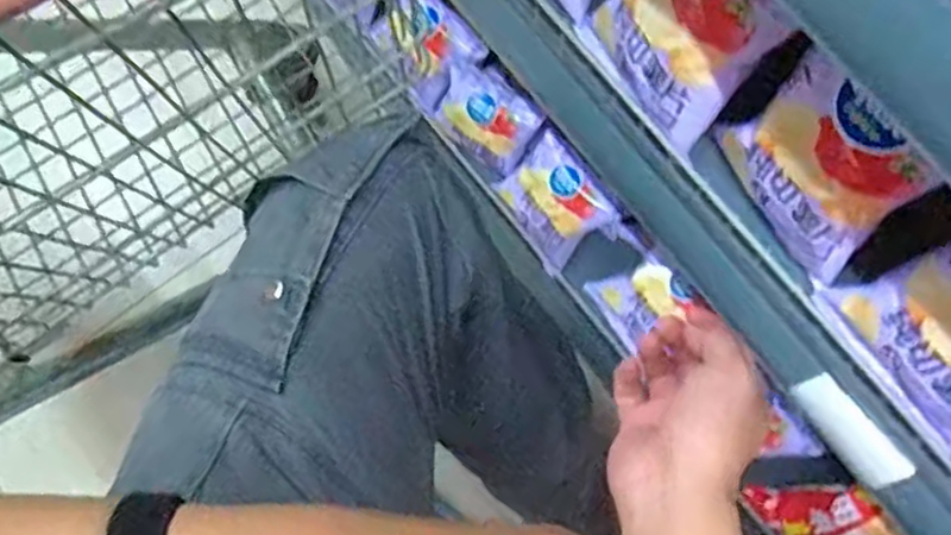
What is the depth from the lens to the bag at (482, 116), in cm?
86.0
